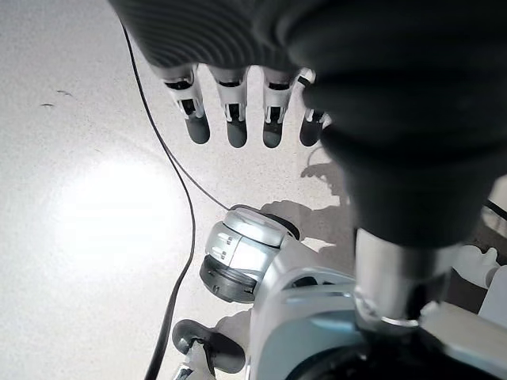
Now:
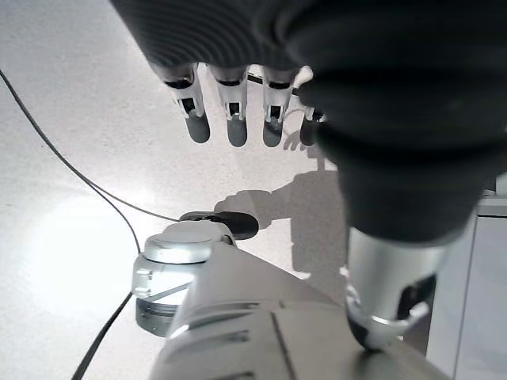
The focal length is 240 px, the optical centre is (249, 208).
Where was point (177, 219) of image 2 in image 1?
[229, 208]
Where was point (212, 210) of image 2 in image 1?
[260, 209]
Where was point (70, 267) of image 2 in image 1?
[128, 218]
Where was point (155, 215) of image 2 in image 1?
[212, 199]
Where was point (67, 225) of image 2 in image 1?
[138, 182]
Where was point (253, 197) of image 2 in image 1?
[299, 209]
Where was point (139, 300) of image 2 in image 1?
[211, 258]
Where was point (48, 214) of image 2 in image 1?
[126, 168]
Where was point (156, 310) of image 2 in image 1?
[222, 272]
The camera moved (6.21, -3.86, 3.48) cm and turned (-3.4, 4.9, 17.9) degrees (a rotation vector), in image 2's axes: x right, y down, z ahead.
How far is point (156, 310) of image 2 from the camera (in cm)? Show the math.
Match in image 1: (222, 272)
Lens distortion: small
Corrected for the turn = (222, 272) rotated by (3.4, -4.9, -17.9) degrees = (221, 266)
Disparity in x = 221 - 156 = 65 px
Pixels from centre = 221 - 249 = -28 px
Depth = (focal length * move right - pixels from centre * move ahead) / disparity = (240 * 6.21 - (-28) * 3.48) / 65 = (1490.4 - (-97.44)) / 65 = 1587.84 / 65 = 24.4 cm
